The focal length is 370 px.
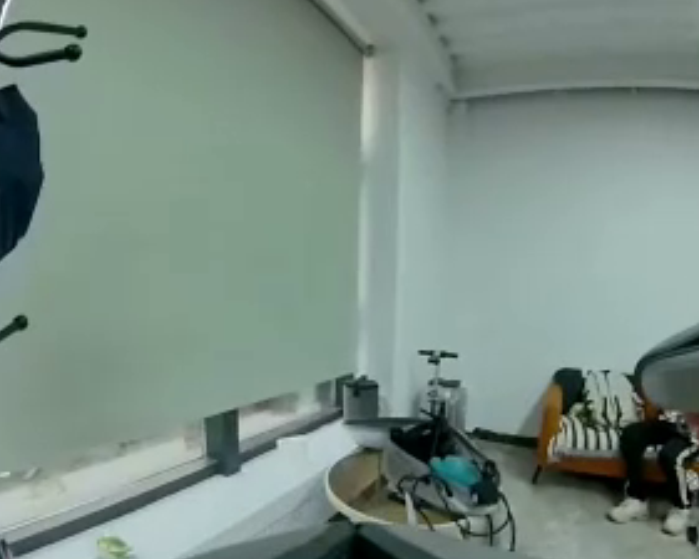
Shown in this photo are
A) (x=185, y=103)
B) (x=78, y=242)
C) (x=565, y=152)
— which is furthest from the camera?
(x=565, y=152)

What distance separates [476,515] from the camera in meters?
0.89

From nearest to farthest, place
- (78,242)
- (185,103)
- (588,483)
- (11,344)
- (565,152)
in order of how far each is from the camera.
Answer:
(11,344)
(78,242)
(185,103)
(588,483)
(565,152)

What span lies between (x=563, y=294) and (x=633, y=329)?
0.52 metres

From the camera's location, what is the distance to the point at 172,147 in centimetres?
105.1

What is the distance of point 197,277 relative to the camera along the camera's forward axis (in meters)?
1.13

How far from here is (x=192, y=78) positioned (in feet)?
3.61

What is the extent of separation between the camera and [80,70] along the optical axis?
2.625ft

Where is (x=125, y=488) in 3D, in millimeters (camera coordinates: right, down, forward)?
(-734, 648, 986)

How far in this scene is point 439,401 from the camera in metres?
2.03

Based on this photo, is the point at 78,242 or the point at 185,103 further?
the point at 185,103

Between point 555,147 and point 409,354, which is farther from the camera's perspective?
point 555,147

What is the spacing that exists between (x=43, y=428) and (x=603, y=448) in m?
2.35

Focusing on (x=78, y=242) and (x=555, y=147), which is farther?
(x=555, y=147)

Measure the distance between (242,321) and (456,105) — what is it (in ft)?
7.90

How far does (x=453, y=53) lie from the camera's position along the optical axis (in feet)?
8.05

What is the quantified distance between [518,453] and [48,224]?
2767mm

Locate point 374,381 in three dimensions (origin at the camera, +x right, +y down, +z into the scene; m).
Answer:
(0.125, 0.512, 1.836)

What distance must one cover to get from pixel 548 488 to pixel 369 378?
4.087ft

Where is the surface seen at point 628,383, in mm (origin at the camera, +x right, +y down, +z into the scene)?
(1764, 601, 1968)

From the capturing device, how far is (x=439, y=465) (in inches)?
38.43

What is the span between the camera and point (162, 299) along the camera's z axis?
1021mm

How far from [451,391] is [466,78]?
2230 mm
